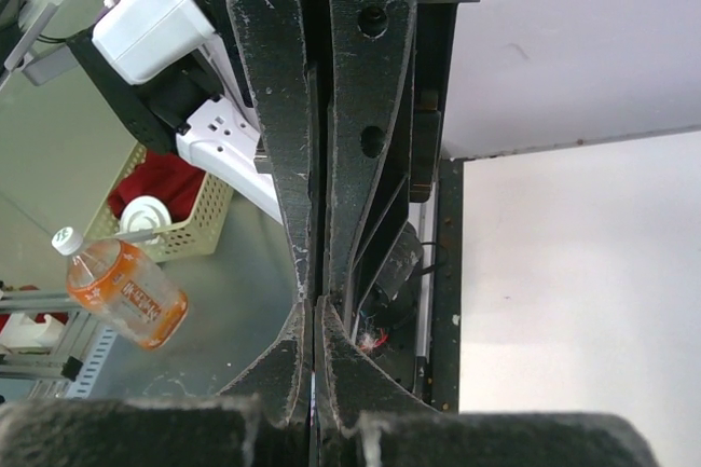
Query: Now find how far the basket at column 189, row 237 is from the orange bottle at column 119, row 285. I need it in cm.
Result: About 16.2 centimeters.
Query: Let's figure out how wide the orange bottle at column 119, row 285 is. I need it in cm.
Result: About 9.3 centimeters.
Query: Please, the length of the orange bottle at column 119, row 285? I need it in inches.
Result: About 7.6 inches.
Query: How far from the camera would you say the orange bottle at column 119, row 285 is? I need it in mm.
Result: About 563 millimeters.
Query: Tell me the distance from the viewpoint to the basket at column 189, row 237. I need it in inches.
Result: About 27.7 inches.
